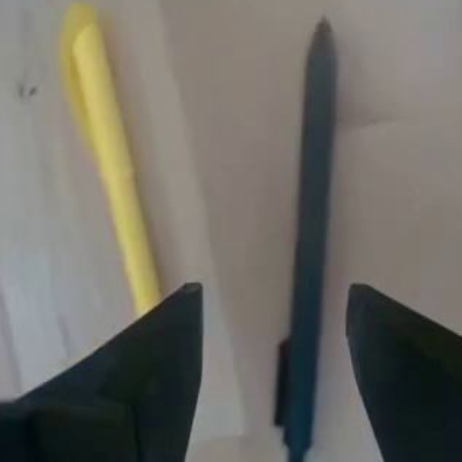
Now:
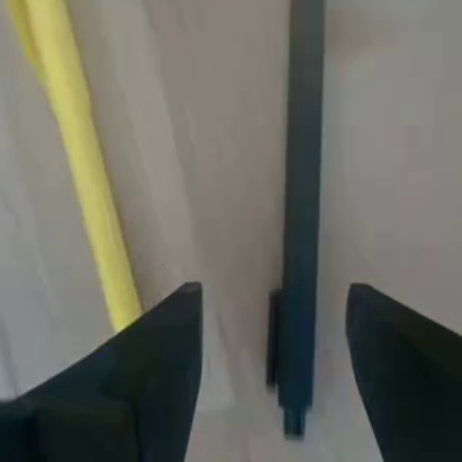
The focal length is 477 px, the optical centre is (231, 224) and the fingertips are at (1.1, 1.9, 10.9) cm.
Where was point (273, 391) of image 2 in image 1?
[279, 428]
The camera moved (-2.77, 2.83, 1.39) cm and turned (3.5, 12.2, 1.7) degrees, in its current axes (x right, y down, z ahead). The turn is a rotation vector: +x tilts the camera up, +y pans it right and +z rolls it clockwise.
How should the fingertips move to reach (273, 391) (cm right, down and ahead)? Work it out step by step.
Same point in image 1: (279, 428)
Lens distortion: small
With the camera's turn undone = (279, 428) rotated by (-3.5, -12.2, -1.7) degrees = (184, 463)
Disparity in x = 184 − 273 = -89 px
Pixels from centre = 184 − 231 = -47 px
Depth = (focal length × move right − pixels from centre × move ahead) ÷ disparity = (477 × (-2.77) − (-47) × 1.39) ÷ (-89) = (-1321.29 − (-65.33)) ÷ (-89) = -1255.96 ÷ (-89) = 14.1 cm
Right of the camera = (x − centre x) × depth ÷ focal length = (273 − 231) × 14.1 ÷ 477 = 1.2 cm
Down from the camera = (y − centre y) × depth ÷ focal length = (391 − 224) × 14.1 ÷ 477 = 4.9 cm
From the fingertips = (right, down, depth) − fingertips = (1.2, 4.9, 14.1) − (1.1, 1.9, 10.9) = (0.1, 3.0, 3.2) cm
Between the fingers? no
